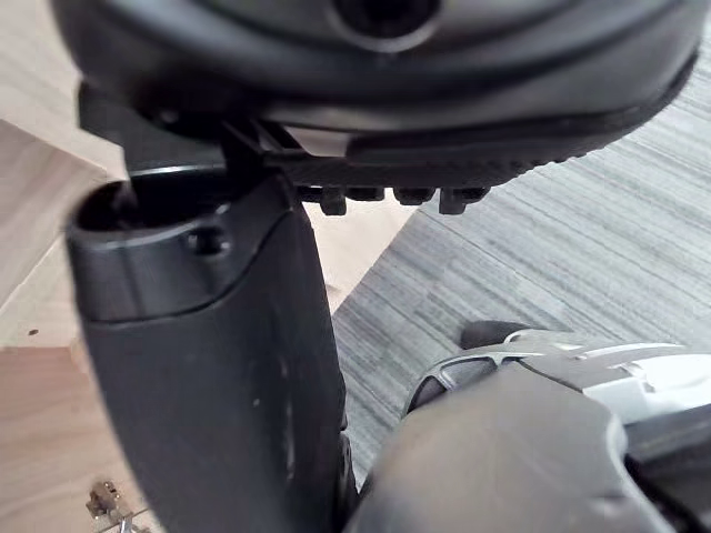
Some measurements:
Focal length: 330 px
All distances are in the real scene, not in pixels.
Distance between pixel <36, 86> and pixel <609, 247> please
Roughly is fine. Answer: 72 centimeters
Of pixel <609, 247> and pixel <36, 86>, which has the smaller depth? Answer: pixel <36, 86>
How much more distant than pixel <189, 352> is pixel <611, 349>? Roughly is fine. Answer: 3 centimeters
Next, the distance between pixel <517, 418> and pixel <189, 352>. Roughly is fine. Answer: 6 centimeters
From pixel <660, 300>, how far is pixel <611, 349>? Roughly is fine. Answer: 61 centimeters
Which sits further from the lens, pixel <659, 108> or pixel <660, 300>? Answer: pixel <660, 300>
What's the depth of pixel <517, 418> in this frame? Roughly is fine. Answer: 7 centimeters
